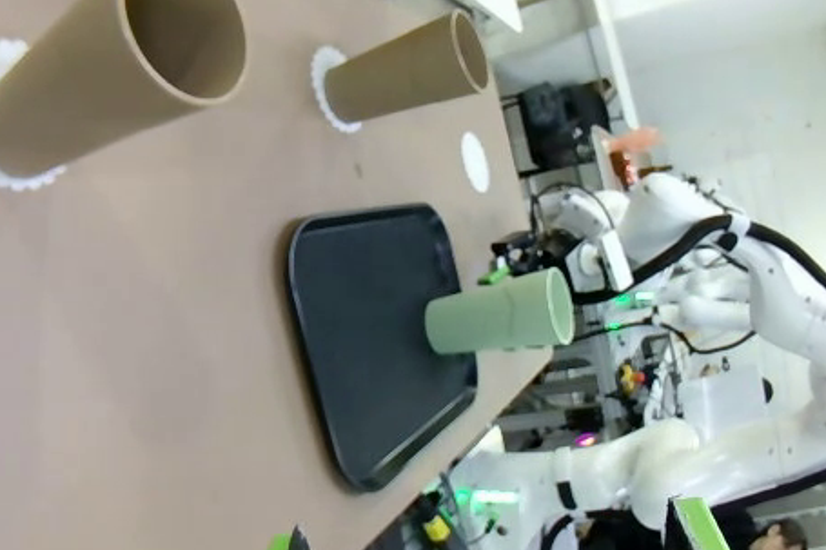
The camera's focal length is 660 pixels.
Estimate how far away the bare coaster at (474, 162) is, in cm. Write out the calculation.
Actual span ≈ 9.4 cm
Opposite edges: (467, 132), (482, 190)
Span in the image = √((482 - 467)² + (190 - 132)²) = 60 px
Depth = focal length × actual span / span in the image = 660 × 9.4 / 60 = 103.4 cm
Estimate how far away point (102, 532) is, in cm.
34.1
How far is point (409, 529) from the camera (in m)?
0.924
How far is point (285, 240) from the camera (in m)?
0.566
